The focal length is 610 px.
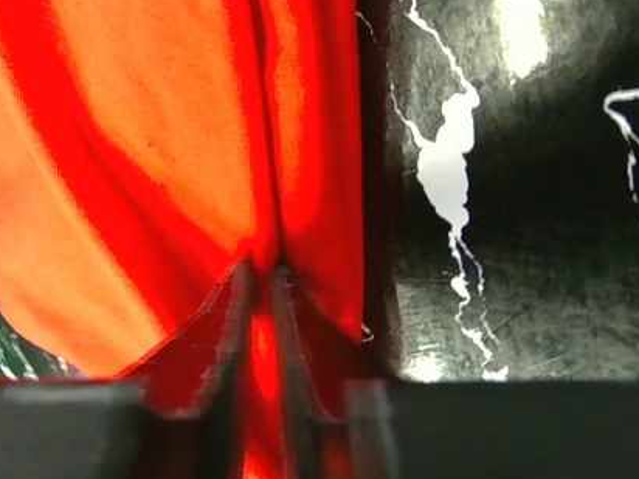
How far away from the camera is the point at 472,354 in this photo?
0.448 ft

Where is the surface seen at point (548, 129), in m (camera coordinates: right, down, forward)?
(0.037, -0.018, 0.101)

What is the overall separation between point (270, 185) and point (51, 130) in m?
0.07

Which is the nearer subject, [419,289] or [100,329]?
[419,289]

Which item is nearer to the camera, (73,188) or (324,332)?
(324,332)

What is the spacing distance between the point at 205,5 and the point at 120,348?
0.13 m

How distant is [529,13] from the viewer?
0.308ft

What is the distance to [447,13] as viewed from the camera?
0.10 metres

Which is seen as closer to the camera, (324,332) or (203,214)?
(324,332)

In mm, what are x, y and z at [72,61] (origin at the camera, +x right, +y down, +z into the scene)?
(-64, -46, 149)

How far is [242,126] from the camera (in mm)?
124

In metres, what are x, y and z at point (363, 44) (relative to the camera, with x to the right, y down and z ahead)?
(0.008, -0.037, 0.115)

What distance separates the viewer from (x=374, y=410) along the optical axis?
1.59 inches

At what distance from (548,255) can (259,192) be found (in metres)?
0.06

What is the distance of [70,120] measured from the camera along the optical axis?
0.516ft

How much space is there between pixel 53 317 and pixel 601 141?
0.651 feet

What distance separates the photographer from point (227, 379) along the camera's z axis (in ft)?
0.29

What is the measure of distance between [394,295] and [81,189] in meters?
0.09

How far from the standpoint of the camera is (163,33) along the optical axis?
12.4 cm

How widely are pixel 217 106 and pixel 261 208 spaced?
0.078ft

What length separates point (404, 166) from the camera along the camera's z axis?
12.3 cm

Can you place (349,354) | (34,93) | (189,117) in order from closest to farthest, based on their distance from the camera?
(349,354) < (189,117) < (34,93)

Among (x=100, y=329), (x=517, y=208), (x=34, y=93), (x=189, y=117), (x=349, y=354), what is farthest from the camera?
(x=100, y=329)
